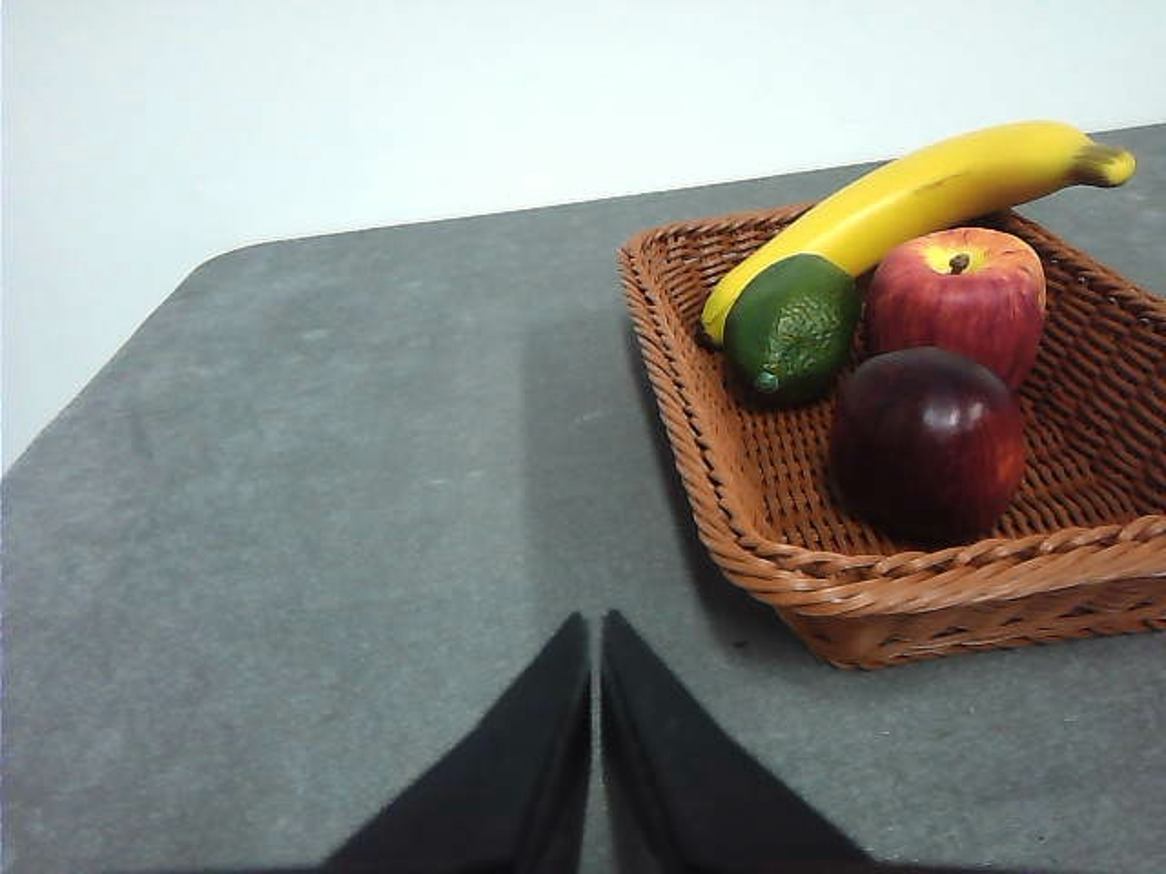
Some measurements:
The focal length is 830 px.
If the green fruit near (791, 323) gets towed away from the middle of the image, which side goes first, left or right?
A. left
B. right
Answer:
B.
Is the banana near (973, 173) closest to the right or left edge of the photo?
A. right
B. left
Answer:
A.
